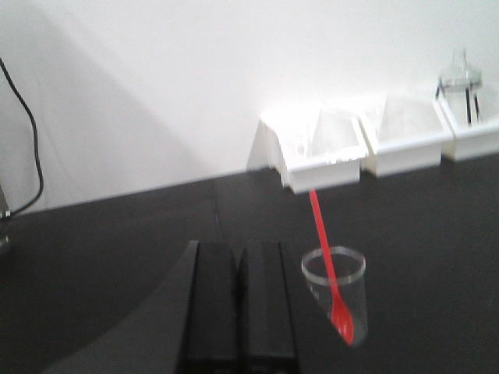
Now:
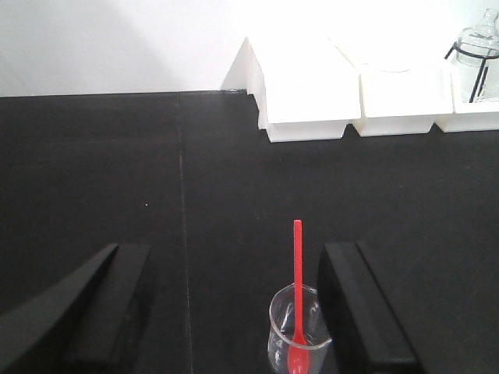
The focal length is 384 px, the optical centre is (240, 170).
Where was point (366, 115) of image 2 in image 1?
[375, 152]
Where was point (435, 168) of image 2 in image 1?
[453, 184]
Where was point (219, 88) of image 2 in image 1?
[245, 168]
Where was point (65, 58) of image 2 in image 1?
[115, 164]
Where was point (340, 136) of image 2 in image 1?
[357, 180]
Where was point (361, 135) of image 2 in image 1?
[377, 177]
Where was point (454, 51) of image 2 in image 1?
[440, 90]
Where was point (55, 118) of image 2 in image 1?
[108, 210]
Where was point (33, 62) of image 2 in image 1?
[90, 171]
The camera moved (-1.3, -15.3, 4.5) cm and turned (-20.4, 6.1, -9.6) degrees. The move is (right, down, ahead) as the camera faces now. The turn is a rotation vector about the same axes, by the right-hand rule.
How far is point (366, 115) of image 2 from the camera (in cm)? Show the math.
In image 1: (375, 152)
Lens distortion: small
With the camera's turn undone = (375, 152) rotated by (20.4, -6.1, 9.6) degrees = (351, 31)
Shift in y = 31 - 115 = -84 px
Pixels from centre = 31 - 170 = -139 px
Depth = (focal length * move down - pixels from centre * move ahead) / shift = (384 * (-15.3) - (-139) * 4.5) / (-84) = (-5875.2 - (-625.5)) / (-84) = -5249.7 / (-84) = 62.5 cm
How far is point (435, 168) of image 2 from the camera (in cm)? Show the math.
In image 1: (453, 184)
Lens distortion: small
With the camera's turn undone = (453, 184) rotated by (20.4, -6.1, 9.6) degrees = (415, 79)
Shift in y = 79 - 168 = -89 px
Pixels from centre = 79 - 170 = -91 px
Depth = (focal length * move down - pixels from centre * move ahead) / shift = (384 * (-15.3) - (-91) * 4.5) / (-89) = (-5875.2 - (-409.5)) / (-89) = -5465.7 / (-89) = 61.4 cm
